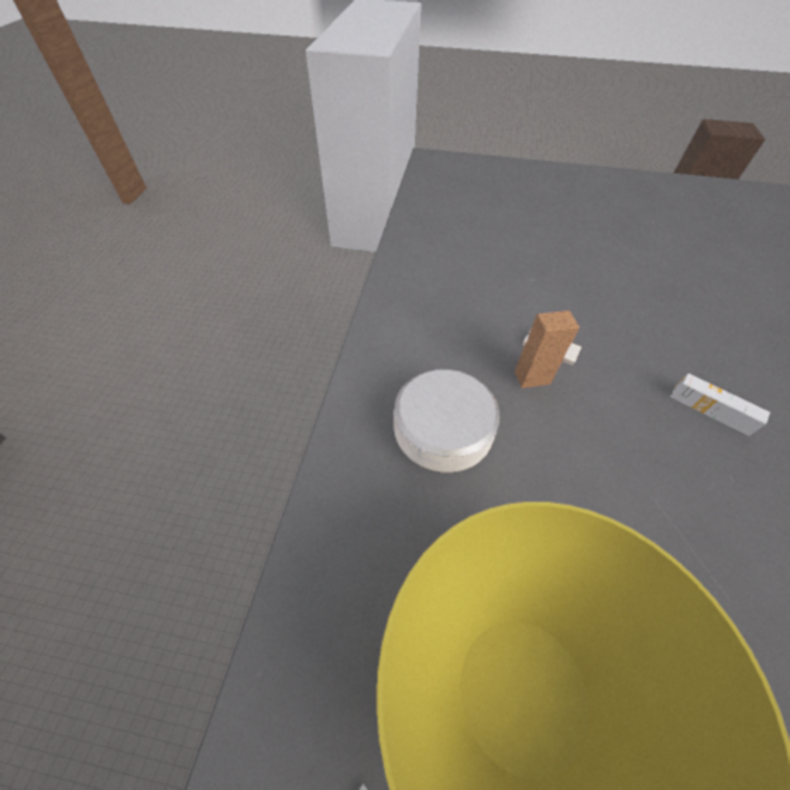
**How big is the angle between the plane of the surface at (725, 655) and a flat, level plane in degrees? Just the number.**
77

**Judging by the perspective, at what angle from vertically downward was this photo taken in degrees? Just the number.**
36

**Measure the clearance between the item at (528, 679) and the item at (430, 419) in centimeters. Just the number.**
7.5

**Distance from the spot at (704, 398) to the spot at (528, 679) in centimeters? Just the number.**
27.8

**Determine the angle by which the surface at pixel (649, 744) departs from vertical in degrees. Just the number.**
34

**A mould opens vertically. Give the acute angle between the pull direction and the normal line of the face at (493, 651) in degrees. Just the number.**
0

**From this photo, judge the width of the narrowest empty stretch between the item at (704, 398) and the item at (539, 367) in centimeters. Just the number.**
10.9

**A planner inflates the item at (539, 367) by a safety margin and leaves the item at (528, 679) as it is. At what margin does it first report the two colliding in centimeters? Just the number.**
15.0

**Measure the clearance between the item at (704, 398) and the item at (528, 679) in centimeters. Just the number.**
20.9

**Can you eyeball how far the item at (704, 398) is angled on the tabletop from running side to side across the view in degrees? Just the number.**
39

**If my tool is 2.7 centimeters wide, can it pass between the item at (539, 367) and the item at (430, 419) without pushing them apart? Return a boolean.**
True

